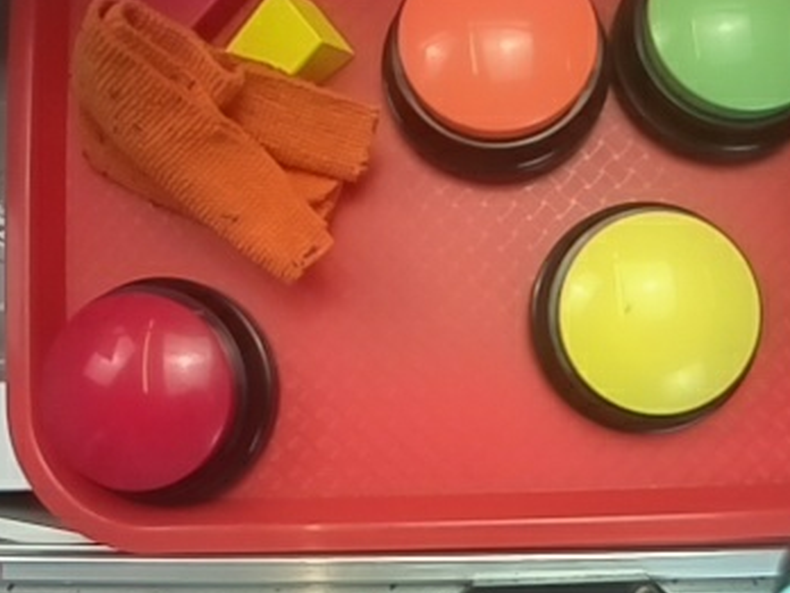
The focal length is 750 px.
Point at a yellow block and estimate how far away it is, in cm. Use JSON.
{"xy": [289, 35], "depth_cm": 26.9}
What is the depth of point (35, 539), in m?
0.293
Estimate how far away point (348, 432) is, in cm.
29.1
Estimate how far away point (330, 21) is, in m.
0.290
